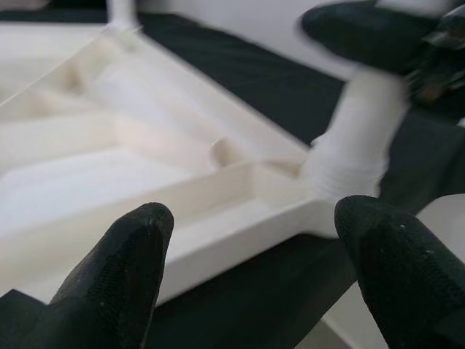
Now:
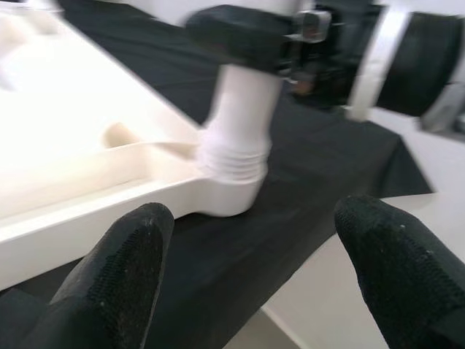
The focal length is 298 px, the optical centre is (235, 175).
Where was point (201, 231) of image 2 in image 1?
[312, 253]
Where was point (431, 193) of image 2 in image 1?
out of view
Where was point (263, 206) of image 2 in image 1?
hidden
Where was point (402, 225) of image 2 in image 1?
on the gripper
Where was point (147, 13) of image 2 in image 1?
[205, 22]
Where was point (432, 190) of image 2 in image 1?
out of view
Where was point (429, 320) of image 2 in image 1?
on the gripper
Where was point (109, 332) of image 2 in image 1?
on the gripper
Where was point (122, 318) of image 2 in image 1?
on the gripper
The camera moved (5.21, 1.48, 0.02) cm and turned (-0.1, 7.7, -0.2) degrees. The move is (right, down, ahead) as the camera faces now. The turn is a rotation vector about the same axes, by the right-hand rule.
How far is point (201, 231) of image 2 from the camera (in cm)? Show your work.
Match in image 1: (312, 253)
Lens distortion: small
Corrected for the turn = (312, 253) rotated by (0.1, -7.7, 0.2) degrees = (270, 251)
Parallax in x = 270 - 201 = 69 px
Pixels from centre = 270 - 235 = 35 px
Depth = (focal length * move right - pixels from centre * move ahead) / parallax = (298 * 5.21 - 35 * 0.02) / 69 = (1552.58 - 0.7) / 69 = 1551.88 / 69 = 22.5 cm
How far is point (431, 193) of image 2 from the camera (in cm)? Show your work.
Match in image 1: out of view, so can't triangulate
Depth by eye ≈ 47.5 cm
